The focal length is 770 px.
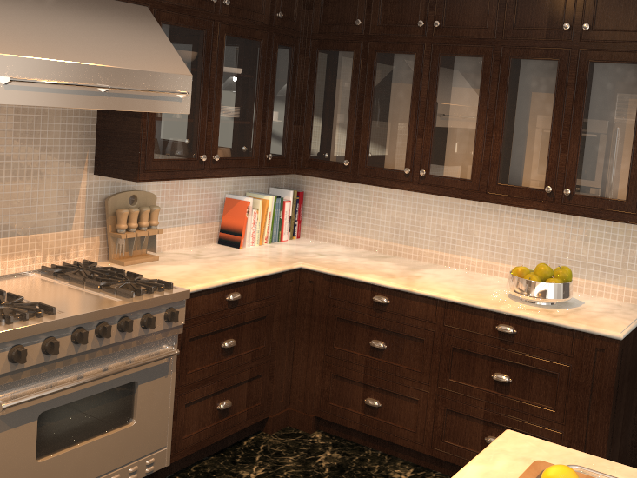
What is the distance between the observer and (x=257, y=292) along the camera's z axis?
3.91 metres

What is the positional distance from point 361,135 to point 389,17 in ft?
2.16

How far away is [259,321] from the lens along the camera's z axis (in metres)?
3.98

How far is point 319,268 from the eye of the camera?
4.08 meters

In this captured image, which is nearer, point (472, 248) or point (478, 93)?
point (478, 93)

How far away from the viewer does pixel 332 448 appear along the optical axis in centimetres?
407

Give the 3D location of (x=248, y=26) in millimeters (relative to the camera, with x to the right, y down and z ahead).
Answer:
(-364, -1110, 3960)

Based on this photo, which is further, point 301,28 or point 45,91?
point 301,28

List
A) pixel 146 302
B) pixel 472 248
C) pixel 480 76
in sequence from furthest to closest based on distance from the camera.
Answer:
pixel 472 248
pixel 480 76
pixel 146 302

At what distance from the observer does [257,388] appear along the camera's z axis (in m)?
4.06

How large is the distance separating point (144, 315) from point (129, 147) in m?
0.81

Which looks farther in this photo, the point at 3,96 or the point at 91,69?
the point at 91,69

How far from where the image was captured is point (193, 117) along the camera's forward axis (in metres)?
3.76

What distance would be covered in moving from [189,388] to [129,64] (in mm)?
1496

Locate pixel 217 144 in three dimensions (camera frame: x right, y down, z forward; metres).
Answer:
(-0.51, -0.48, 3.93)

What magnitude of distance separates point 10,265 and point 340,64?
2.00 meters

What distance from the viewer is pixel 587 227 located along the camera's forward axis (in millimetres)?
3868

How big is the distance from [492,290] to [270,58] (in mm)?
1711

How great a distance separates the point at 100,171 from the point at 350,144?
1.37 metres

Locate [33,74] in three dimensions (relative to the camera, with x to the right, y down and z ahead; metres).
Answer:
(-0.98, -0.57, 2.66)

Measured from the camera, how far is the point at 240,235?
438 cm

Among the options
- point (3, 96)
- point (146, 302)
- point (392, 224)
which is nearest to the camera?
point (3, 96)

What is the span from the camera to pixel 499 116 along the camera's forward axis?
3761mm
